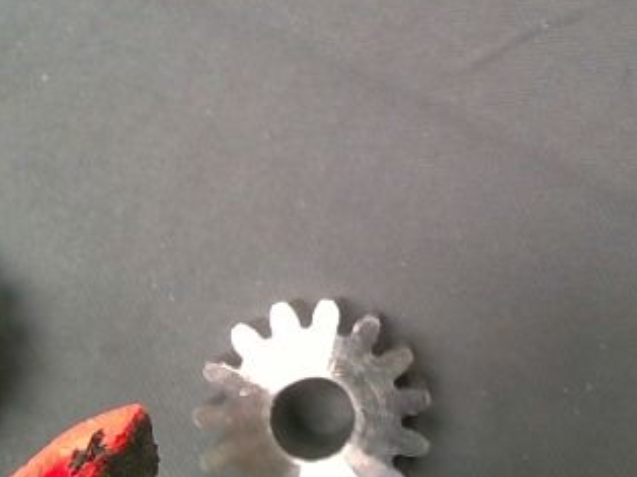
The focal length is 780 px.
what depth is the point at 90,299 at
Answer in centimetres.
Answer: 16.9 cm
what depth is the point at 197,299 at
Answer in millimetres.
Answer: 166 mm
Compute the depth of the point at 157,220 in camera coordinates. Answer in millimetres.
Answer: 167 mm
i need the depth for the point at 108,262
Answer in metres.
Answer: 0.168 m
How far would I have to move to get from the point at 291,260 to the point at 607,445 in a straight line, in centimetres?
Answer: 7.7 cm
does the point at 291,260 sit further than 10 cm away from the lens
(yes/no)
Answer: Yes
